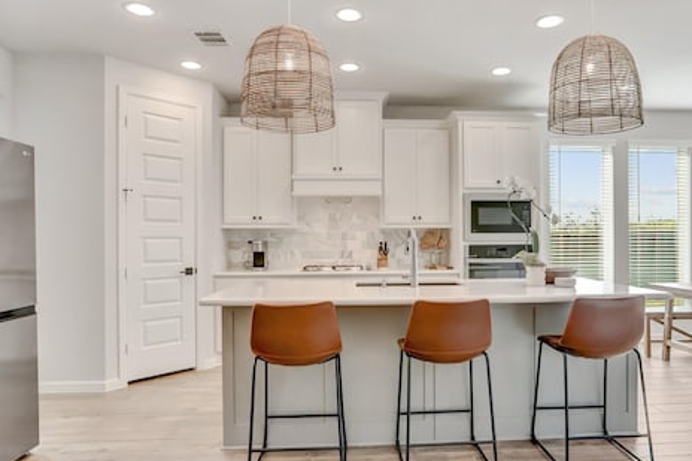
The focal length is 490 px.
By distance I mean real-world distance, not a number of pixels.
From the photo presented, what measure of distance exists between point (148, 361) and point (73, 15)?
2650mm

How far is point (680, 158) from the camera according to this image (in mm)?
5269

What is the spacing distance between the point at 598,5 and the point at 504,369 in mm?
2281

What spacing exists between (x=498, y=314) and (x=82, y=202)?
3.27 metres

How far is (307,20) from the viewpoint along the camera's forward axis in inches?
127

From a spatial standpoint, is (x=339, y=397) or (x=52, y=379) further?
(x=52, y=379)

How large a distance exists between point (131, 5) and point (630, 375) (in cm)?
375

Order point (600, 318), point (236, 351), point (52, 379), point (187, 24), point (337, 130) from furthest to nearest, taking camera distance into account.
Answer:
point (337, 130) → point (52, 379) → point (187, 24) → point (236, 351) → point (600, 318)

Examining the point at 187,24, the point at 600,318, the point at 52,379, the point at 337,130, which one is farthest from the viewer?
the point at 337,130

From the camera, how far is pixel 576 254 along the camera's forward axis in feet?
17.4

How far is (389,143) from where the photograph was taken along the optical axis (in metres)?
4.90

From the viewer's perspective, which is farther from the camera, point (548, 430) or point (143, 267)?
point (143, 267)

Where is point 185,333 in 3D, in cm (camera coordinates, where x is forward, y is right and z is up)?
(447, -141, -92)

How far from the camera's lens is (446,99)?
5055 millimetres

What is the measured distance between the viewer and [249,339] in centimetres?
253

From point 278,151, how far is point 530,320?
3043mm

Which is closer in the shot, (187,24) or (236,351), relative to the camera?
(236,351)

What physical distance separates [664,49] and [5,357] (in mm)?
4726

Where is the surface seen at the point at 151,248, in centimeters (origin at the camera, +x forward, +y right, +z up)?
(427, -162, -15)

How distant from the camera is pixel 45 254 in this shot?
4.01m

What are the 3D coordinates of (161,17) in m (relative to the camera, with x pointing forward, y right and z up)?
(3.27, -1.17, 1.37)

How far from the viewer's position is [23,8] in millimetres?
3227

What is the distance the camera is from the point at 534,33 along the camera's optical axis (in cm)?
333
